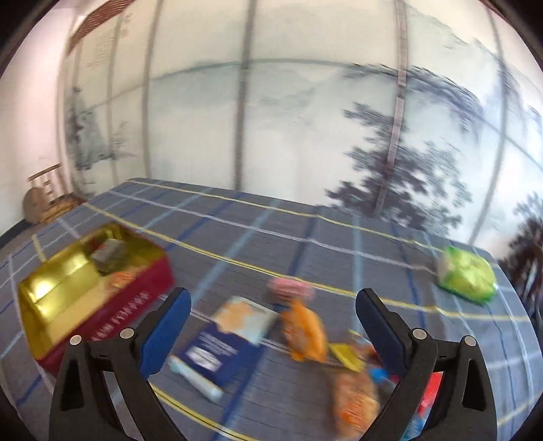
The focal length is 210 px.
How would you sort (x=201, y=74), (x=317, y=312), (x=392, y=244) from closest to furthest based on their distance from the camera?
1. (x=317, y=312)
2. (x=392, y=244)
3. (x=201, y=74)

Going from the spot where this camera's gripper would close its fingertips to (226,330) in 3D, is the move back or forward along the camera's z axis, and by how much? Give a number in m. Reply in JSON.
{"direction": "forward", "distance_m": 0.067}

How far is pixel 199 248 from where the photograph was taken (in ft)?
1.125

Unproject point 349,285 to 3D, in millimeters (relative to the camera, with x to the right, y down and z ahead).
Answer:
(115, 83, 291)

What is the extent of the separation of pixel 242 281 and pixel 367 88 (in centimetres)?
60.6

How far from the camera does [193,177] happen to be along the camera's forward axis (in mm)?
796

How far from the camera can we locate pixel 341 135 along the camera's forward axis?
559mm

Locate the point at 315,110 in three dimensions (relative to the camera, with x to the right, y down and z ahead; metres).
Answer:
(0.130, -0.359, 0.548)

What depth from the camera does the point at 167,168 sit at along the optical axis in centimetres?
81.7

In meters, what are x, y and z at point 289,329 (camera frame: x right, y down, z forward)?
(0.017, 0.104, 0.200)

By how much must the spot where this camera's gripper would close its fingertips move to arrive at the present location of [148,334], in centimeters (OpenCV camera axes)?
(-4.8, 0.4, -6.7)

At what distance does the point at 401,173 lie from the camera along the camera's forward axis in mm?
544

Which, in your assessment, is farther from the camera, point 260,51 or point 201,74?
point 201,74

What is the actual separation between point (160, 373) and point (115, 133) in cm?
133.1

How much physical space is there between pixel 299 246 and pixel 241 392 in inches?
10.37

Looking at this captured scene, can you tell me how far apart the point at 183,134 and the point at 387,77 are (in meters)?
0.757

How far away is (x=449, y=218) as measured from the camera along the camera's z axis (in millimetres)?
562

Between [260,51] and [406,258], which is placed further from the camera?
[260,51]

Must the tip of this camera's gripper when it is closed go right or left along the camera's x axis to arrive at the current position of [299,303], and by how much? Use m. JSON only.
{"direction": "right", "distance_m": 0.026}

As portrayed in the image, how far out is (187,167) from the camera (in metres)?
0.783

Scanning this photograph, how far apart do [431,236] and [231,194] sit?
1.869 ft

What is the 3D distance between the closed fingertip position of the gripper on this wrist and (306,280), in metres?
0.178

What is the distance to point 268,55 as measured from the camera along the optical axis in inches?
19.55

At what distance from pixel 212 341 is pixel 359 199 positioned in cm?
59.8

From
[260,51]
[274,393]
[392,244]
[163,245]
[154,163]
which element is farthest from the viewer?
[154,163]

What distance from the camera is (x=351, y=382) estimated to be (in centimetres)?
14.8

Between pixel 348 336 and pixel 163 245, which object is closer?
pixel 348 336
